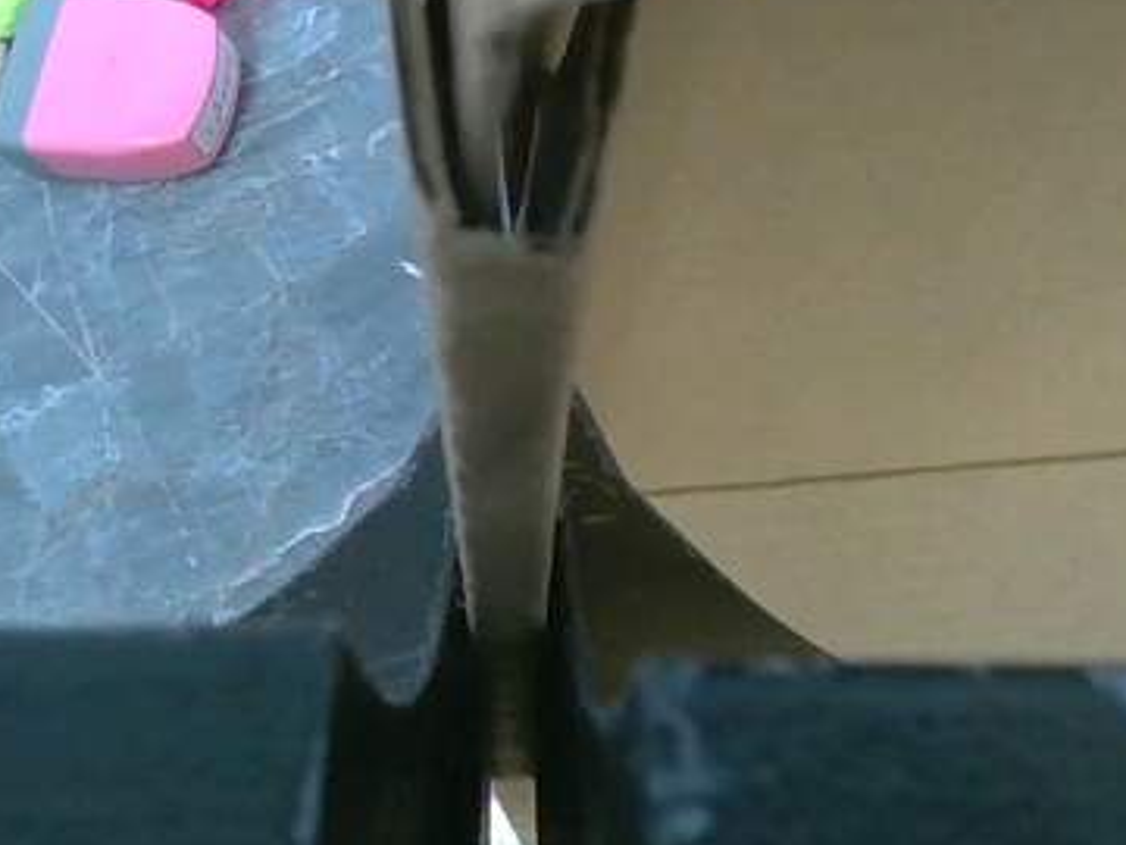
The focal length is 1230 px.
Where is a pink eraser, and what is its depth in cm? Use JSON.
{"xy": [117, 92], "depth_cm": 28.5}
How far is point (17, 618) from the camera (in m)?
0.268
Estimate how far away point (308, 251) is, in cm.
28.5
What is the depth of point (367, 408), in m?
0.270
